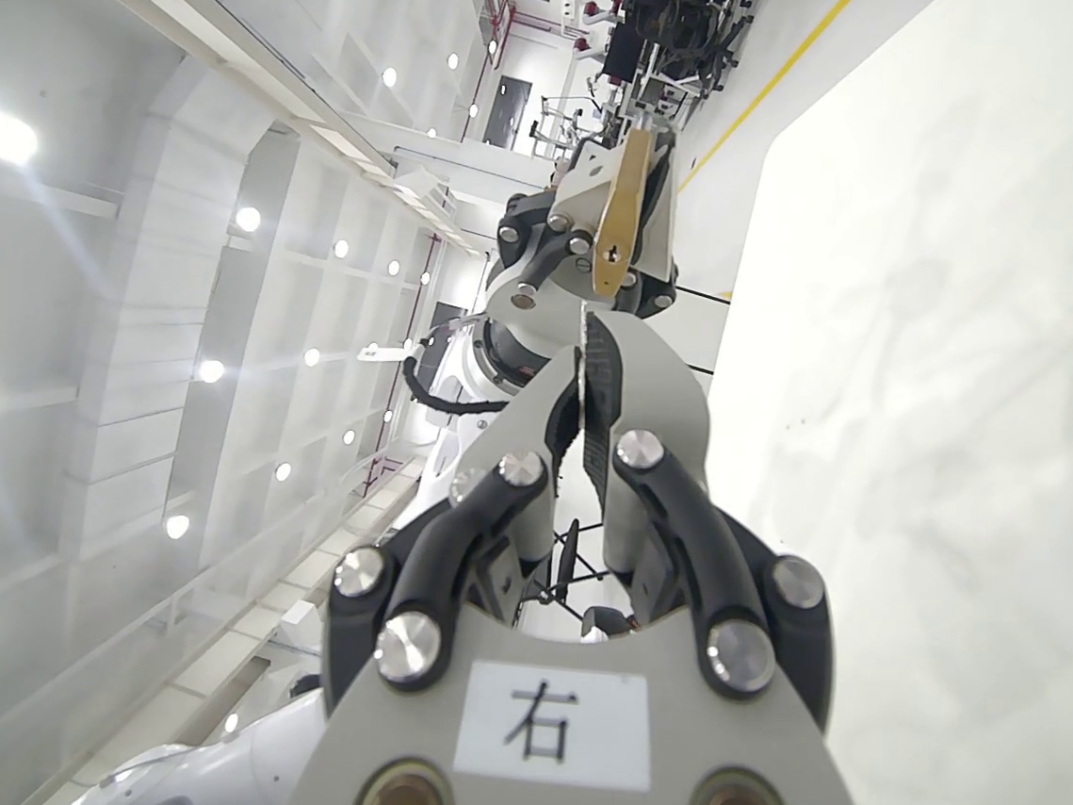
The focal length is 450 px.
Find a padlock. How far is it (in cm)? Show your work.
Position in the image: (621, 211)
Opposite edges: (601, 295), (643, 128)
Size in the image = √((643 - 601)² + (295 - 128)²) = 172 px
Physical size ≈ 5.7 cm
Depth = focal length × physical size / size in the image = 450 × 5.7 / 172 = 14.9 cm
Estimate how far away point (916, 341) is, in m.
0.276
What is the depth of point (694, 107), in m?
5.100
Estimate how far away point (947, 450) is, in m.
0.238
